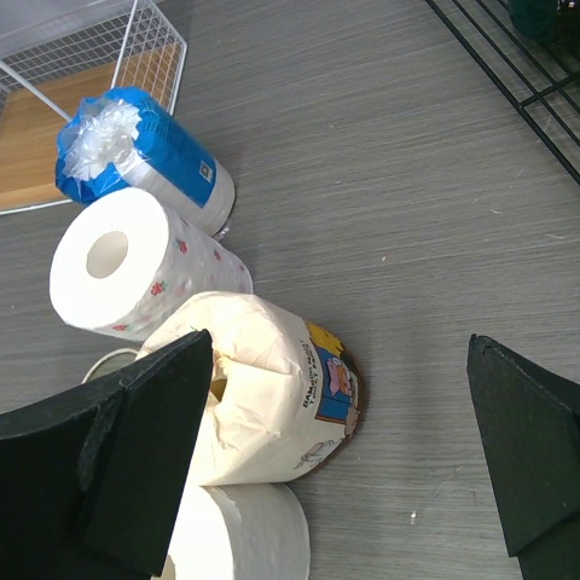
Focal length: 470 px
Operator: Vertical direction only, in the image: which way is the cream roll at x=265, y=400 from the dotted roll at x=139, y=267, up or down?
Robot: down
Operator: Could you work out how the cream roll at x=265, y=400 must move to reach the blue roll at x=144, y=150, in terms of the camera's left/right, up/down and forward/back? Roughly is fine.
Robot: left by 11 cm; up by 17 cm; forward by 11 cm
Operator: In the picture, would the dotted roll at x=139, y=267 be moved right or left to get to the cream roll at x=265, y=400?
Robot: right
Operator: Assess: does a 6.7 cm forward motion of the gripper take the fingertips past the dotted roll at x=139, y=267? (Y/N)
Robot: N
